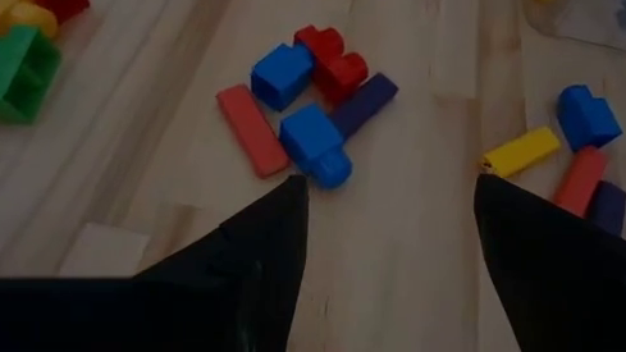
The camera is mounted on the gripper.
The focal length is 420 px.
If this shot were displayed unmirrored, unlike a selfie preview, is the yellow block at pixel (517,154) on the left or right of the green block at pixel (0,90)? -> right
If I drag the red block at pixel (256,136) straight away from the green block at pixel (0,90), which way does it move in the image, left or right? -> right
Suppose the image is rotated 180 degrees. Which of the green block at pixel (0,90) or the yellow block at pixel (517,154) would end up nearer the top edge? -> the yellow block
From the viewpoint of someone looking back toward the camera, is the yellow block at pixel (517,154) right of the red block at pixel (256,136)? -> no
